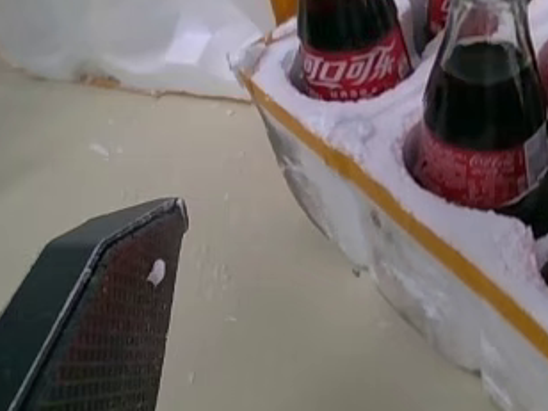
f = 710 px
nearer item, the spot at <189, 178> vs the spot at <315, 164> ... the spot at <315, 164>
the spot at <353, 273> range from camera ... 37.0 cm
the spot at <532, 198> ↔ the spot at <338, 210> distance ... 9.8 cm
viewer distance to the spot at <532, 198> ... 27.3 cm
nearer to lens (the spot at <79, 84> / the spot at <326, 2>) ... the spot at <326, 2>
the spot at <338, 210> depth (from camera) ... 34.0 cm
